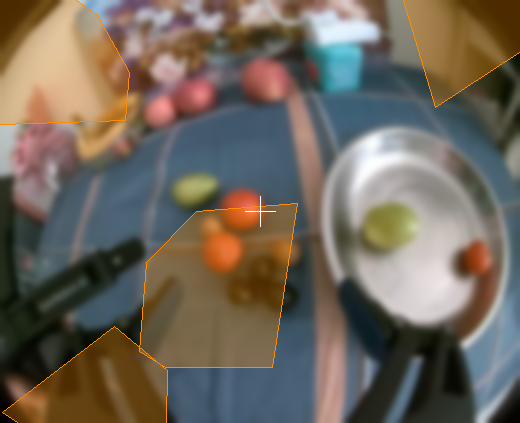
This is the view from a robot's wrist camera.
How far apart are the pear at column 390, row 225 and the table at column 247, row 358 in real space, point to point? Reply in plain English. approx 16.6 centimeters
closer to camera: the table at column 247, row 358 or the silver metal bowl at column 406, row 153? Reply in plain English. The table, it seems.
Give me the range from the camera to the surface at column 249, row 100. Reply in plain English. 28.8 centimeters.
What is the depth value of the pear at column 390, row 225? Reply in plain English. Roughly 13.3 centimeters.
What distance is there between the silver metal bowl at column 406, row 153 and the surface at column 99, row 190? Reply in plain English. Best guess: 52.9 centimeters.
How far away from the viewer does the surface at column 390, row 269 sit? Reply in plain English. 14.8 centimeters.
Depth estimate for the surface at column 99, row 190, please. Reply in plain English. About 31.5 centimeters.
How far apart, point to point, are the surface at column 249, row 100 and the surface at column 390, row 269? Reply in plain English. Straight line: 31.4 centimeters.
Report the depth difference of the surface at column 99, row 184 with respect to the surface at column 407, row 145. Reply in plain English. By about 15.1 centimeters.
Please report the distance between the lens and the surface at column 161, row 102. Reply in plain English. Its depth is about 28.8 centimeters.
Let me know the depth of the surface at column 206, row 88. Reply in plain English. The camera is 27.4 centimeters from the surface at column 206, row 88.
